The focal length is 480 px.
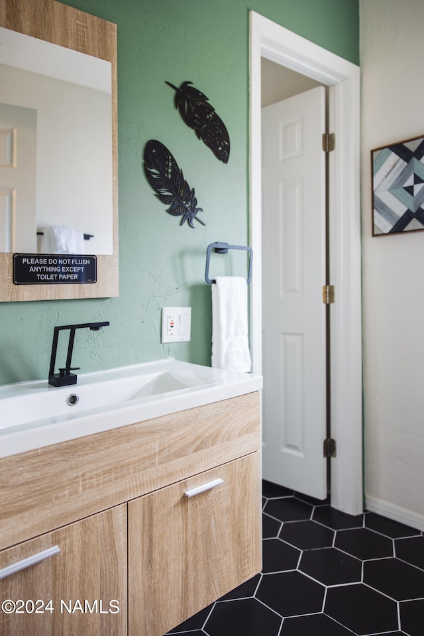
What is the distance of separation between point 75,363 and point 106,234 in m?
0.42

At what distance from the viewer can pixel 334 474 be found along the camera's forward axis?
244 centimetres

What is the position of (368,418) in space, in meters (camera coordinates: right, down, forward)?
(0.79, 0.51, 2.40)

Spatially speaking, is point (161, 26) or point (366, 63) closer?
point (161, 26)

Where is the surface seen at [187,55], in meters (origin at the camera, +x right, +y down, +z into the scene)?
(-0.09, -0.95, 1.72)

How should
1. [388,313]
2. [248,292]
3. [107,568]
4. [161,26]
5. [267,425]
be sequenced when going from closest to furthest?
[107,568]
[161,26]
[248,292]
[388,313]
[267,425]

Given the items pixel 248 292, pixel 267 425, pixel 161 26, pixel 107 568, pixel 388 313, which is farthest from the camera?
pixel 267 425

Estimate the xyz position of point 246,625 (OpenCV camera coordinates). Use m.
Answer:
(0.11, 1.01, 1.56)

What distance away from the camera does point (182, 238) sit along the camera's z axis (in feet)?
5.67

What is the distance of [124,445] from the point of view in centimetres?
111

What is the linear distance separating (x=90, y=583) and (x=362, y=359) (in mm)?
1733

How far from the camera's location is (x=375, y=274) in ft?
7.70

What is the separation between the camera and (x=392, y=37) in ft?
7.37

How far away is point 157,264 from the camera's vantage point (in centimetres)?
167

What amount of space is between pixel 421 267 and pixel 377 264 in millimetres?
225

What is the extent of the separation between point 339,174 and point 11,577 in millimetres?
2162

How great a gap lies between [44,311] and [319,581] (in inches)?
55.4

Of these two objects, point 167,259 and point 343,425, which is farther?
point 343,425

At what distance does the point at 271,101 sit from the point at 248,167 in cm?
109

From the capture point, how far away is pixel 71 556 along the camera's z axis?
1.03 m

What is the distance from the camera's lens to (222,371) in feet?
4.94

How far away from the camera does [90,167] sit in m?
1.47
